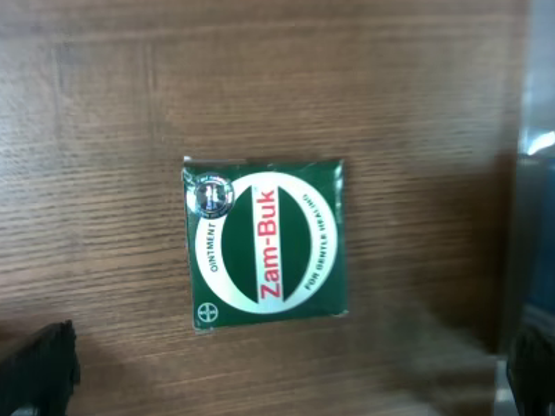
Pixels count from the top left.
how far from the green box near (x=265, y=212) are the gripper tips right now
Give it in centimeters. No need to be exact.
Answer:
9 cm
